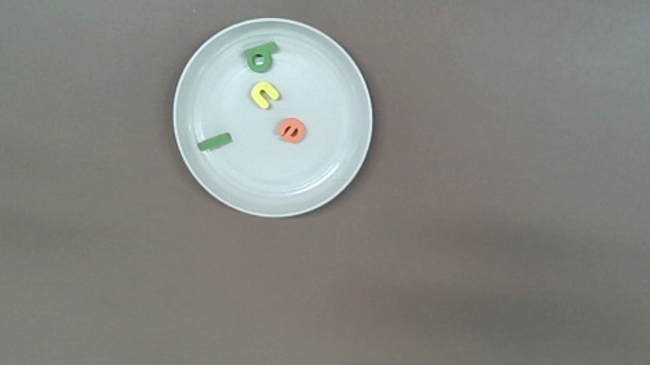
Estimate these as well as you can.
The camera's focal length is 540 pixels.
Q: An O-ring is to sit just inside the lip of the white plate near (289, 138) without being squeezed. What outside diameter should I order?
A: 185 millimetres
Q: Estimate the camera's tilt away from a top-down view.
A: 13°
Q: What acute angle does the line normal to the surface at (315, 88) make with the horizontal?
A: 88°
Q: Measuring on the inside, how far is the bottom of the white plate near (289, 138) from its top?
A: 19 millimetres
